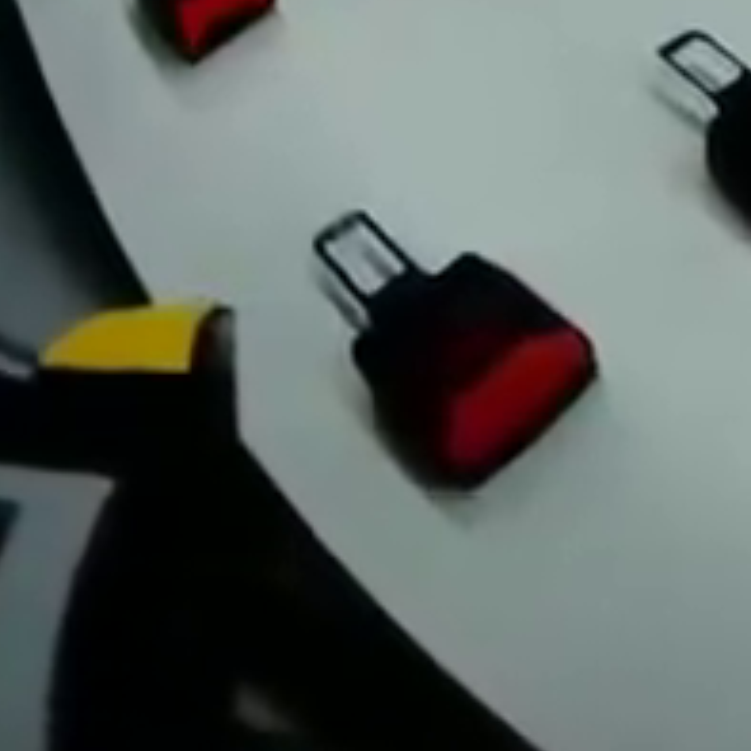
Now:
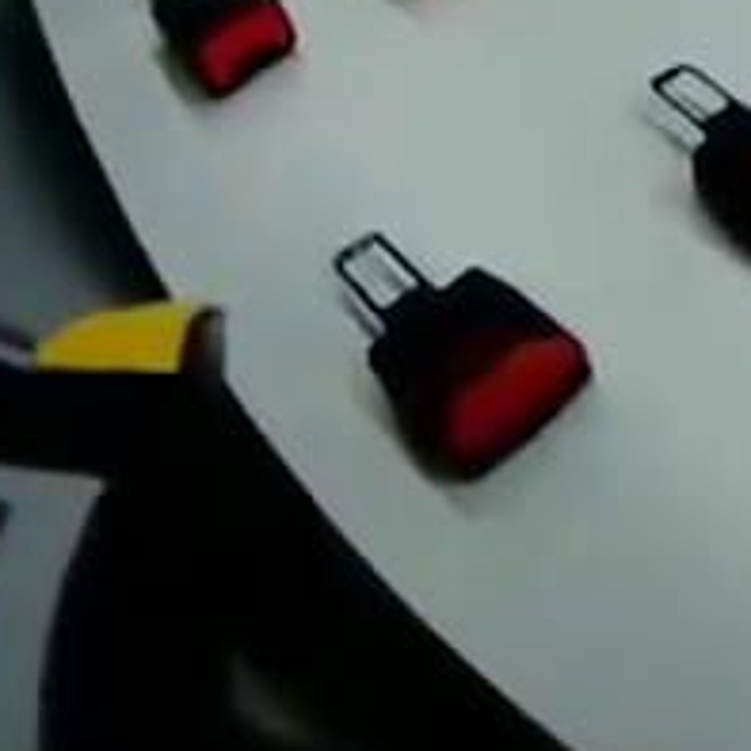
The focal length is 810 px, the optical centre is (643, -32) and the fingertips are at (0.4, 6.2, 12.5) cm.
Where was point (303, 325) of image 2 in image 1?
[285, 316]
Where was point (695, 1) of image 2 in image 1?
out of view
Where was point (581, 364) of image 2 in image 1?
[587, 360]
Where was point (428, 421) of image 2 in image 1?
[419, 423]
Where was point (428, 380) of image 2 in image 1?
[419, 377]
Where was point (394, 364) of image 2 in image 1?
[379, 358]
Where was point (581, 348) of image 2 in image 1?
[587, 343]
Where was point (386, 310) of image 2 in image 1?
[372, 298]
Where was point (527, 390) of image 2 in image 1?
[530, 391]
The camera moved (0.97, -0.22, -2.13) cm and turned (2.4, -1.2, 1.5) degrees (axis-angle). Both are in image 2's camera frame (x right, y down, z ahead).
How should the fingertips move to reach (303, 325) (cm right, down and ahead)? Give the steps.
Match in image 1: (285, 316)
Lens distortion: too large to triangulate
Depth by eye ≈ 22.8 cm
Right of the camera ≈ -11.1 cm
Down from the camera ≈ 11.6 cm
Offset = (right, down, depth) − fingertips = (-11.1, 11.6, 22.8) − (0.4, 6.2, 12.5) = (-11.5, 5.4, 10.3) cm
Between the fingers? no
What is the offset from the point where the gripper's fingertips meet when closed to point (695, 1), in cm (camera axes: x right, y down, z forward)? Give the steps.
Match in image 1: out of view, so can't triangulate
Depth by eye ≈ 36.1 cm
Right of the camera = (x − centre x) × depth ÷ focal length = (695 − 643) × 36.1 ÷ 810 = 2.3 cm
Down from the camera = (y − centre y) × depth ÷ focal length = (1 − (-32)) × 36.1 ÷ 810 = 1.5 cm
Offset = (right, down, depth) − fingertips = (2.3, 1.5, 36.1) − (0.4, 6.2, 12.5) = (1.9, -4.7, 23.6) cm
Between the fingers? no
